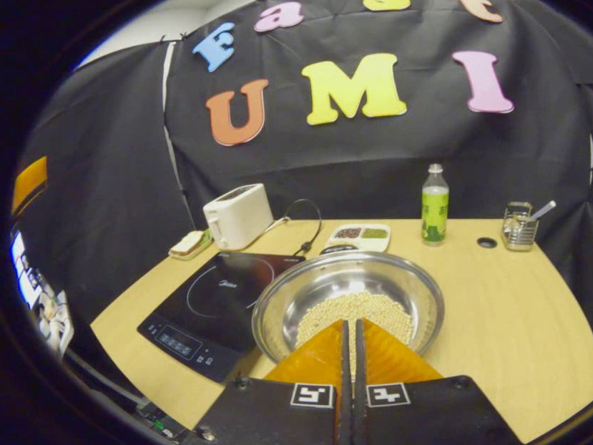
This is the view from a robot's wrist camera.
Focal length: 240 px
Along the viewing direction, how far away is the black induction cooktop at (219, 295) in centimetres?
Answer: 41.4 cm
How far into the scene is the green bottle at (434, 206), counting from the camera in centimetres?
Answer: 44.4 cm
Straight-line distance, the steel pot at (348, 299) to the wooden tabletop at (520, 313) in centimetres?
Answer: 31.2 cm
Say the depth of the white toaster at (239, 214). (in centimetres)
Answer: 66.2 cm
